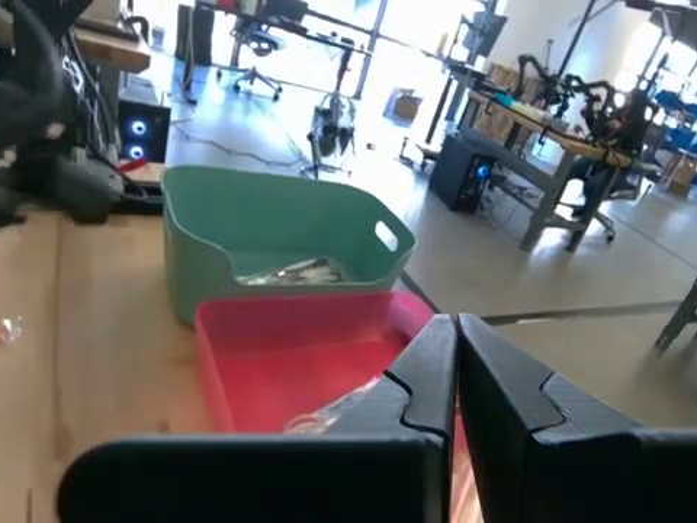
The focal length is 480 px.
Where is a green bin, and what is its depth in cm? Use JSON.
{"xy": [253, 223], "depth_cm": 61.5}
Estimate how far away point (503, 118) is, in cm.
374.1
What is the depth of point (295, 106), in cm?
441.8
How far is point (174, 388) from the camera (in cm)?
41.6
